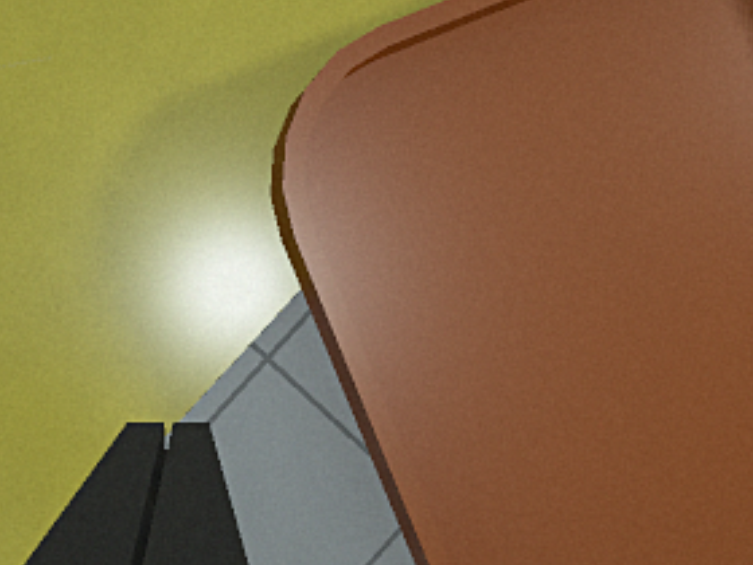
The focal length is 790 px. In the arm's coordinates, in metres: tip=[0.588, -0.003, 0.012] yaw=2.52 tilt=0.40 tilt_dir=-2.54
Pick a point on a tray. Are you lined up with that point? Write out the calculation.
Tray: pixel (654, 343)
Where the gripper would land: (159, 385)
Offset right in the image ≈ 0.110 m
Offset up in the image ≈ 0.009 m
Image right, in the arm's axes = (cos(yaw), sin(yaw)) = (cos(2.52), sin(2.52)) = (-0.813, 0.582)
Image up, in the arm's axes = (-sin(yaw), cos(yaw)) = (-0.582, -0.813)
Move = offset right · image right + offset up · image up = 0.110 · (-0.813, 0.582) + 0.009 · (-0.582, -0.813) = (-0.095, 0.057) m
Goal = tip + move = (0.588, -0.003) + (-0.095, 0.057) = (0.493, 0.054) m
Distance to move = √((-0.095)² + 0.057²) = 0.111 m
Lined up (within 0.02 m)? 0.111 ≥ 0.02, so no
